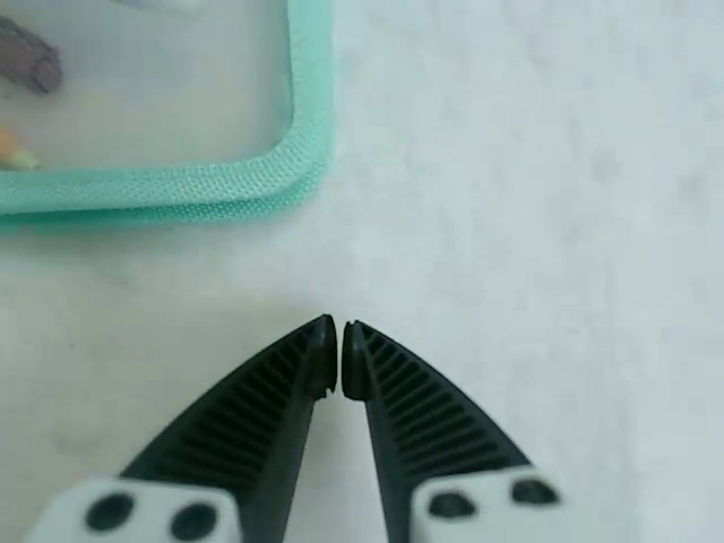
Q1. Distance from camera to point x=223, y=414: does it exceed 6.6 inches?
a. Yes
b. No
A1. b

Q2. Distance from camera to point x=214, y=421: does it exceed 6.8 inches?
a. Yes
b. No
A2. b

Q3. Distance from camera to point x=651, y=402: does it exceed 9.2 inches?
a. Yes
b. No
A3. b

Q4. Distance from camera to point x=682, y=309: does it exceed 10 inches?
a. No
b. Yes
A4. a

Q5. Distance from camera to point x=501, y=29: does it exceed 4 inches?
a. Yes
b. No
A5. a

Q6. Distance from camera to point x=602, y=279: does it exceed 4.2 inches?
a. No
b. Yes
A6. b

